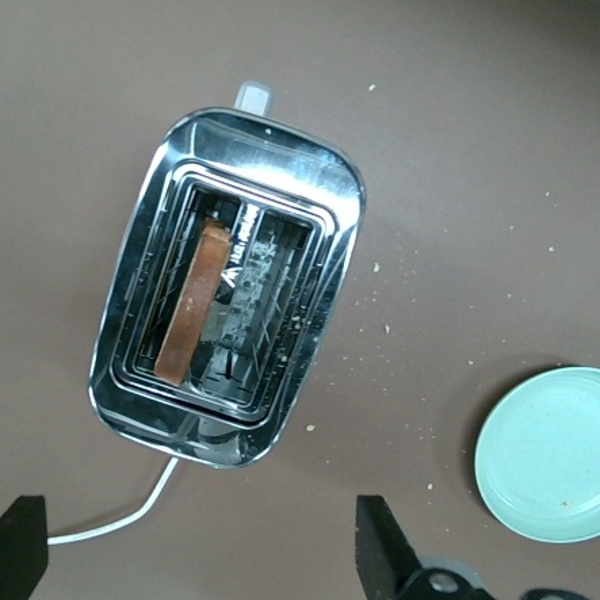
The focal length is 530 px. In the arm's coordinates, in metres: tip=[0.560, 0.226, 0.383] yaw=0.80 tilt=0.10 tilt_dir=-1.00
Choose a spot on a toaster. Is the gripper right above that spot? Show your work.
Toaster: at (232, 316)
Spot straight below the gripper: (229, 336)
Gap right in the picture ≈ 0.003 m
Gap up in the picture ≈ 0.014 m
Picture right, in the arm's axes = (cos(yaw), sin(yaw)) = (cos(0.80), sin(0.80)) = (0.697, 0.717)
Picture up, in the arm's axes = (-sin(yaw), cos(yaw)) = (-0.717, 0.697)
Move = gap right × picture right + gap up × picture up = 0.003 × (0.697, 0.717) + 0.014 × (-0.717, 0.697) = (-0.008, 0.012) m
Goal = tip + move = (0.560, 0.226) + (-0.008, 0.012) = (0.552, 0.238) m
Distance to move = √((-0.008)² + 0.012²) = 0.014 m
Lined up (within 0.02 m)? 0.014 < 0.02, so yes
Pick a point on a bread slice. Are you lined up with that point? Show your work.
Bread slice: at (191, 302)
Spot straight below the gripper: (229, 336)
Gap right in the picture ≈ -0.019 m
Gap up in the picture ≈ 0.036 m
Picture right, in the arm's axes = (cos(yaw), sin(yaw)) = (cos(0.80), sin(0.80)) = (0.697, 0.717)
Picture up, in the arm's axes = (-sin(yaw), cos(yaw)) = (-0.717, 0.697)
Move = gap right × picture right + gap up × picture up = -0.019 × (0.697, 0.717) + 0.036 × (-0.717, 0.697) = (-0.039, 0.011) m
Goal = tip + move = (0.560, 0.226) + (-0.039, 0.011) = (0.521, 0.237) m
Distance to move = √((-0.039)² + 0.011²) = 0.041 m
Lined up (within 0.02 m)? 0.041 ≥ 0.02, so no
